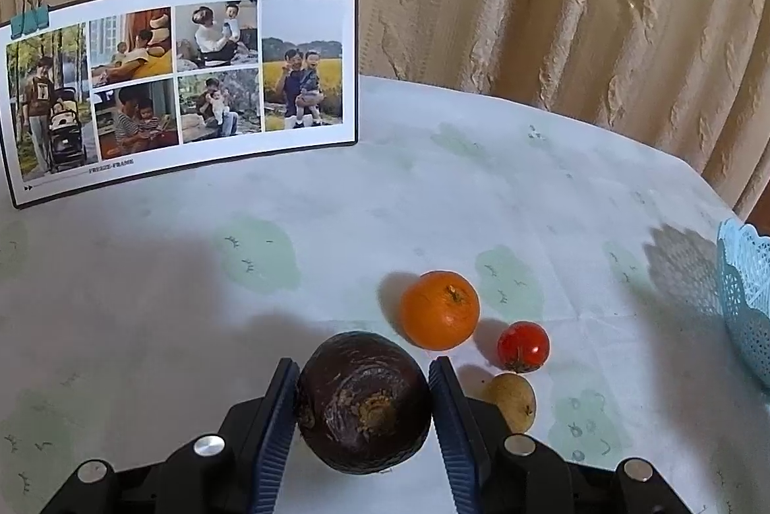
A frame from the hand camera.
> To touch the small red tomato at x=524, y=346 and then the dark brown fruit at x=362, y=396, should the gripper travel to the left or right?
Left
> Suppose a cable pulls the small red tomato at x=524, y=346 and the dark brown fruit at x=362, y=396 toward the lens at the same speed. Does the dark brown fruit at x=362, y=396 arrive first?
Yes
> If the arm picks up the dark brown fruit at x=362, y=396 and sets it down on the small red tomato at x=524, y=346, is its sideways motion in the image rightward?
Yes
